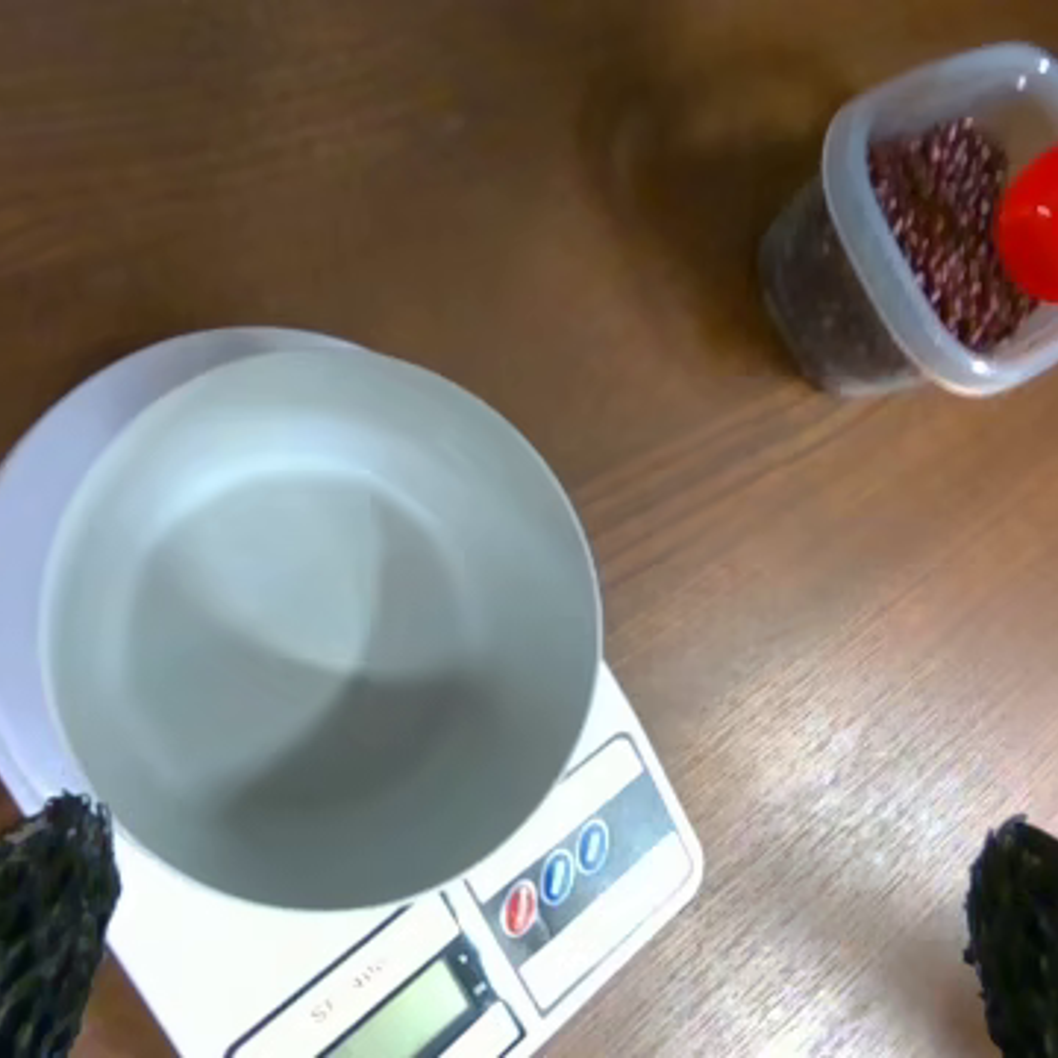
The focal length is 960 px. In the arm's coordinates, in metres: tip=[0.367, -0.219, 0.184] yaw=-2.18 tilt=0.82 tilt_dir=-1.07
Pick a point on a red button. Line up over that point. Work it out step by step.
Red button: pixel (521, 900)
Going straight down, the gripper lands at: (287, 816)
Gap right in the picture: about 0.075 m
Gap up in the picture: about -0.025 m
Picture right, in the arm's axes = (cos(yaw), sin(yaw)) = (cos(-2.18), sin(-2.18)) = (-0.572, -0.820)
Picture up, in the arm's axes = (-sin(yaw), cos(yaw)) = (0.820, -0.572)
Move = gap right * picture right + gap up * picture up = 0.075 * (-0.572, -0.820) + (-0.025) * (0.820, -0.572) = (-0.063, -0.047) m
New position = tip + move = (0.367, -0.219) + (-0.063, -0.047) = (0.304, -0.266) m
Distance to move = sqrt((-0.063)^2 + (-0.047)^2) = 0.079 m
Lined up before moving (within 0.02 m)? 0.079 >= 0.02, so no
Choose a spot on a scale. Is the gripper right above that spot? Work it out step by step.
Scale: pixel (445, 974)
Going straight down, the gripper lands at: (287, 816)
Gap right in the picture: about 0.052 m
Gap up in the picture: about -0.043 m
Picture right, in the arm's axes = (cos(yaw), sin(yaw)) = (cos(-2.18), sin(-2.18)) = (-0.572, -0.820)
Picture up, in the arm's axes = (-sin(yaw), cos(yaw)) = (0.820, -0.572)
Move = gap right * picture right + gap up * picture up = 0.052 * (-0.572, -0.820) + (-0.043) * (0.820, -0.572) = (-0.065, -0.018) m
New position = tip + move = (0.367, -0.219) + (-0.065, -0.018) = (0.302, -0.237) m
Distance to move = sqrt((-0.065)^2 + (-0.018)^2) = 0.067 m
Lined up (within 0.02 m)? 0.067 >= 0.02, so no
